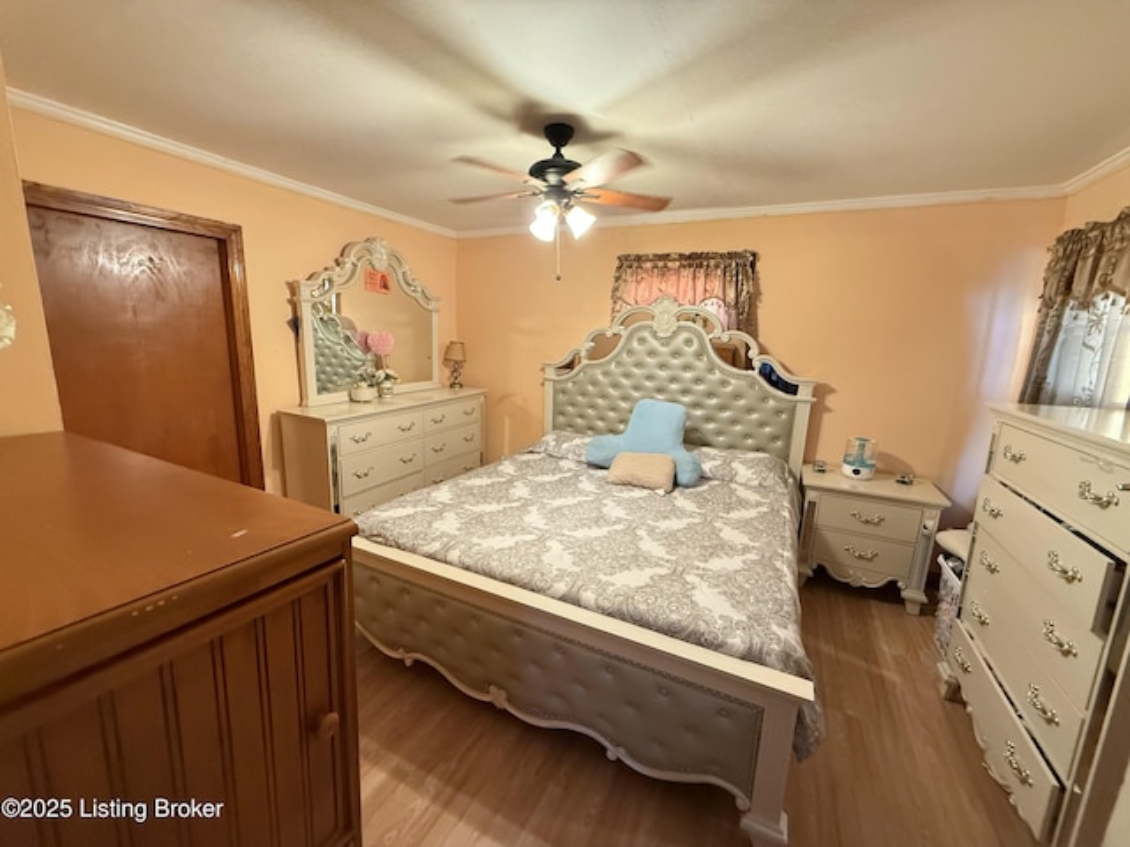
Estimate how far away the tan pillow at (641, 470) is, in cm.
271.6
